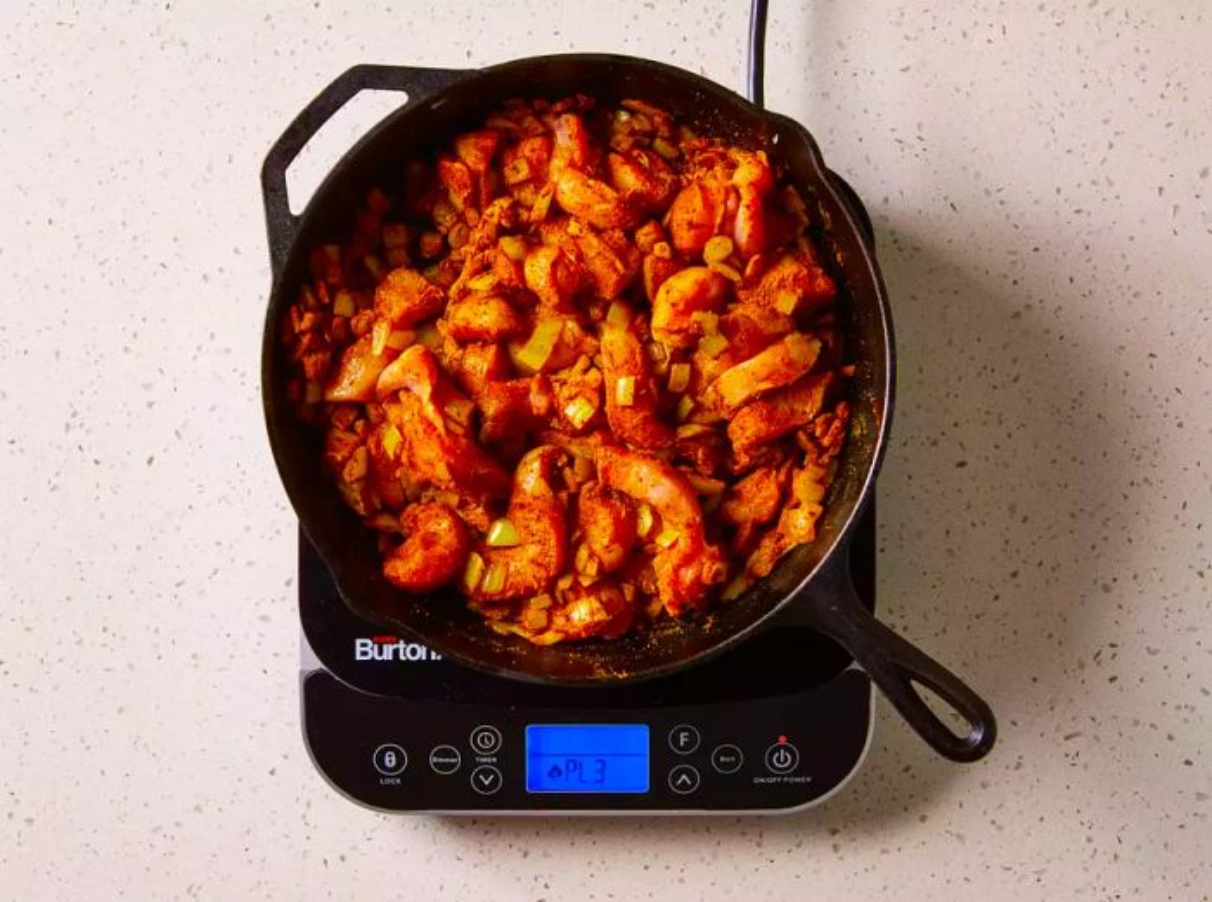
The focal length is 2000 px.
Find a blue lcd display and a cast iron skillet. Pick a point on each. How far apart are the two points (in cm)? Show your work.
Blue lcd display: at (587, 759), depth ≈ 108.5 cm
Cast iron skillet: at (662, 641), depth ≈ 102.6 cm
Difference in the image plane ≈ 8.0 cm
Depth difference = 108.5 − 102.6 = 5.9 cm
Straight-line distance = √(difference in the image plane² + depth difference²) = √(8.0² + 5.9²) = 9.9 cm
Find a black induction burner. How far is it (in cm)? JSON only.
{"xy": [575, 733], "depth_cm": 108.3}
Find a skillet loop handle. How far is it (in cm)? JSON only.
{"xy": [317, 120], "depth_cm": 98.6}
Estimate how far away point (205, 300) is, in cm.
112.9
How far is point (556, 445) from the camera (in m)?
1.023
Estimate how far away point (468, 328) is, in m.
1.006
